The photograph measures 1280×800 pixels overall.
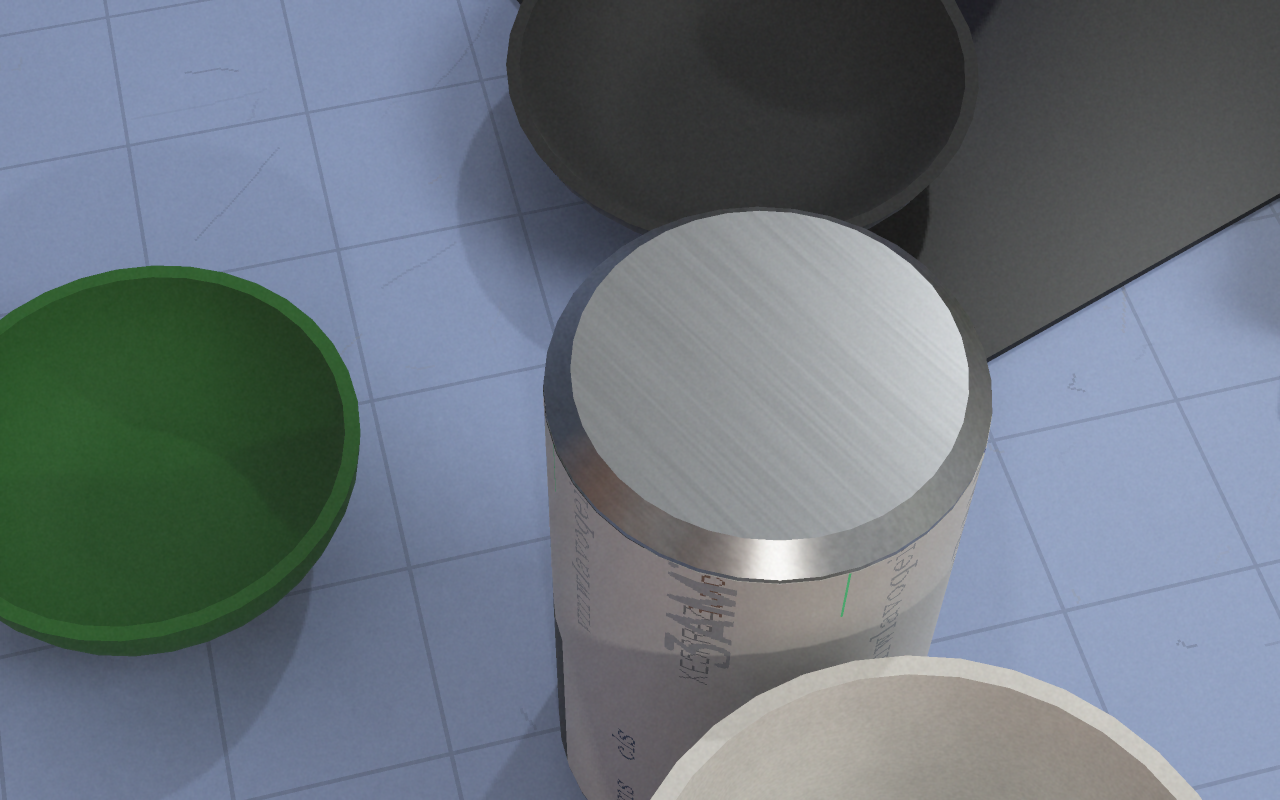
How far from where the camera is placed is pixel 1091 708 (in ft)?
0.97

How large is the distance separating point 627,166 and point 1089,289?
0.11m

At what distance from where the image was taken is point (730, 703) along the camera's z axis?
12.60 inches

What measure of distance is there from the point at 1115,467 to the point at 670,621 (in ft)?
0.54

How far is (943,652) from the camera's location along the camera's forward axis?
0.41 metres

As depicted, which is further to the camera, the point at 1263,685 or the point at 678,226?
the point at 1263,685

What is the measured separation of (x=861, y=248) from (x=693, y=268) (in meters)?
0.03

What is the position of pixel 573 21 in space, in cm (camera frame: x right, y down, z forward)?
(-1.5, -8.8, 48.2)

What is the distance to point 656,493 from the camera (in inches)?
11.38

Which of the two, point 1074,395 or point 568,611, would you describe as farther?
point 1074,395

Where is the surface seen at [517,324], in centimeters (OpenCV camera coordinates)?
(-2.7, -1.7, 45.5)

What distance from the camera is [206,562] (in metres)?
0.42

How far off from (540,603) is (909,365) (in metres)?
0.14

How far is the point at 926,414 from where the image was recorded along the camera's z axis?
29.7 cm

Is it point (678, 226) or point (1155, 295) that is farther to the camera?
point (1155, 295)

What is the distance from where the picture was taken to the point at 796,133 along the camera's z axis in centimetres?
47.8

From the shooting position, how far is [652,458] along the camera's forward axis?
11.51 inches
